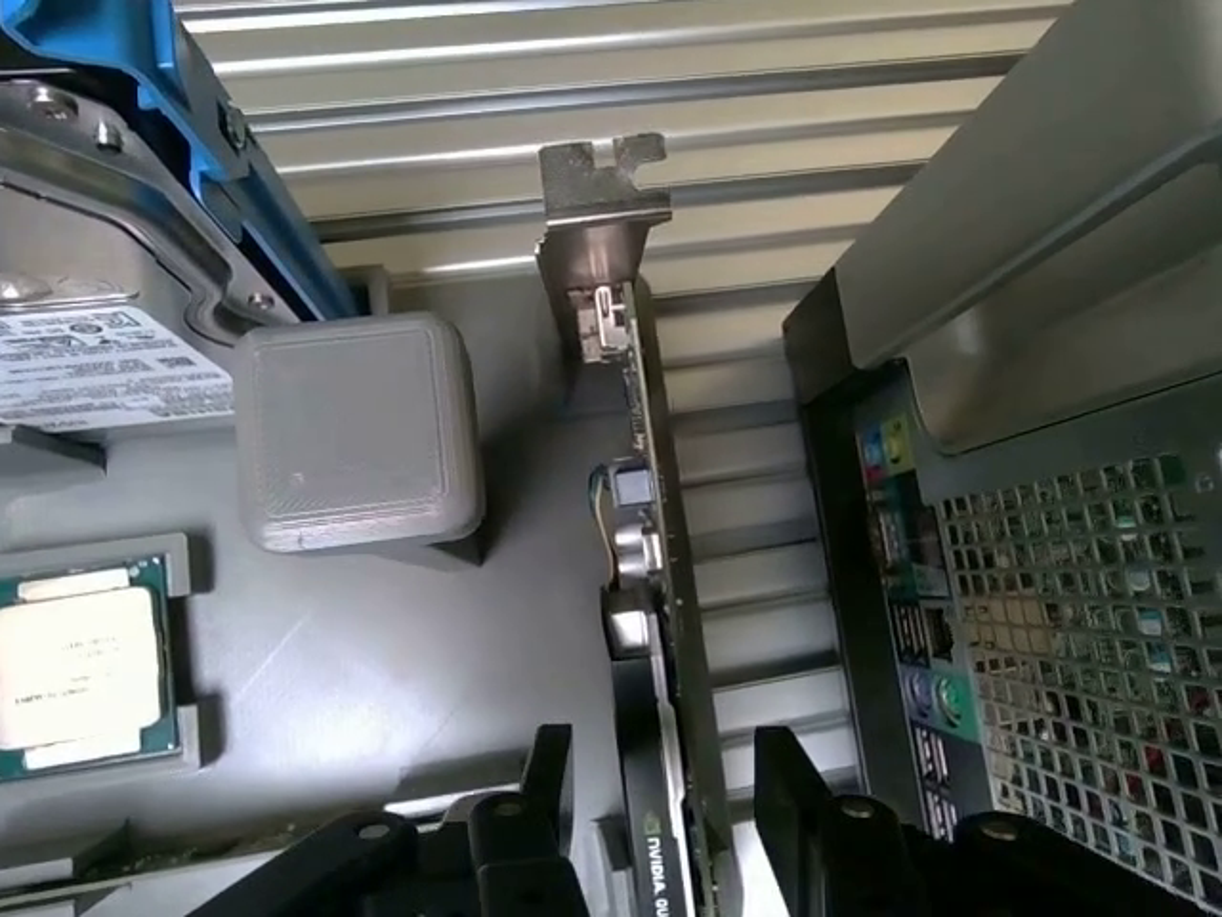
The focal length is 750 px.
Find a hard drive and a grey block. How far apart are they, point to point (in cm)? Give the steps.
Hard drive: pixel (94, 356), depth: about 15.2 cm
Grey block: pixel (356, 432), depth: about 8.9 cm
Difference across the image: about 7.8 cm
Depth difference = 15.2 - 8.9 = 6.3 cm
Straight-line distance = sqrt(difference across the image^2 + depth difference^2) = sqrt(7.8^2 + 6.3^2) = 10.0 cm
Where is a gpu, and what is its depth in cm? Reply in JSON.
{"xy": [644, 476], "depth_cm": 15.4}
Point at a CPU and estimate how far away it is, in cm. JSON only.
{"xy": [79, 669], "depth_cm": 19.9}
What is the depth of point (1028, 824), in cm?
9.5
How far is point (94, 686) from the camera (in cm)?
19.8
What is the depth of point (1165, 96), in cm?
9.6
